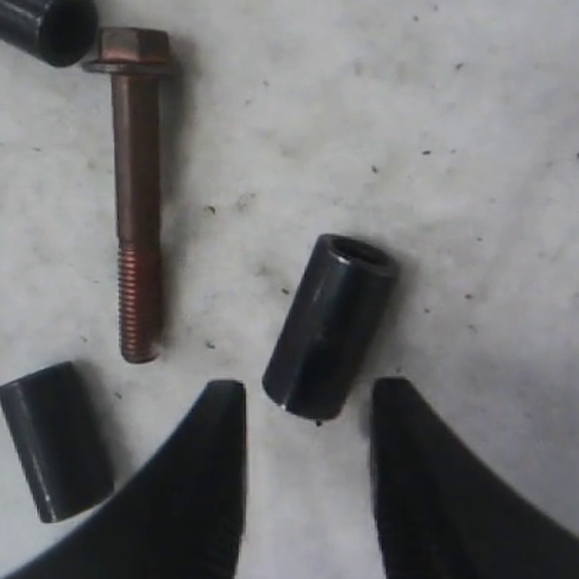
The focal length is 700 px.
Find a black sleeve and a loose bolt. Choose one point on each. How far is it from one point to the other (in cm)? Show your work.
Black sleeve: at (330, 328), depth ≈ 13.3 cm
Loose bolt: at (137, 195), depth ≈ 15.0 cm
Difference across the image ≈ 4.9 cm
Depth difference = 15.0 - 13.3 = 1.7 cm
Distance = √(difference across the image² + depth difference²) = √(4.9² + 1.7²) = 5.2 cm
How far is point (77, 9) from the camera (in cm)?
15.1
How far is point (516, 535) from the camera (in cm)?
7.2
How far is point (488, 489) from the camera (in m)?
0.082
